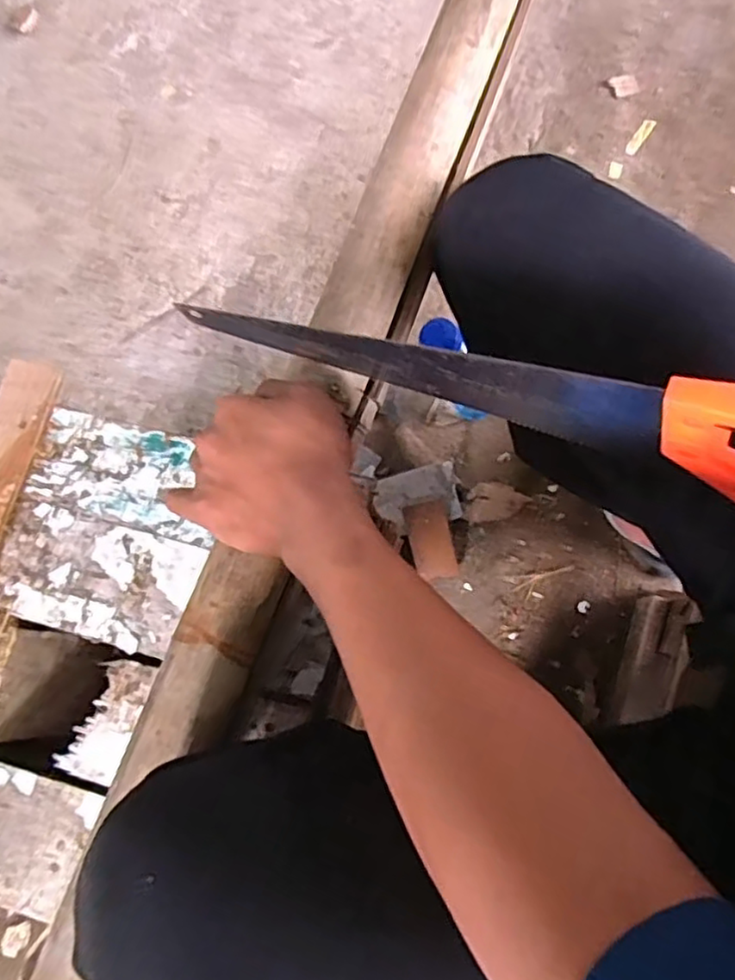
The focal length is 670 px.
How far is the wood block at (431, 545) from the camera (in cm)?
77.7
